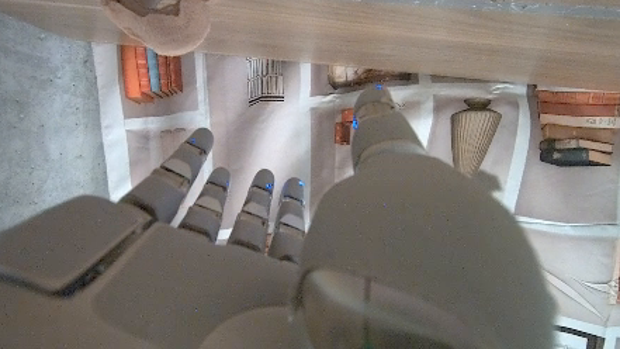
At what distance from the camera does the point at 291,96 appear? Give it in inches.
Around 20.8 inches.
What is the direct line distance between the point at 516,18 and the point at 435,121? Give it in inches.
approx 9.7 inches
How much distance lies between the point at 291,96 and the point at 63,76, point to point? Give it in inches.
15.2 inches or so.
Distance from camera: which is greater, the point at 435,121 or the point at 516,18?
I think the point at 435,121.
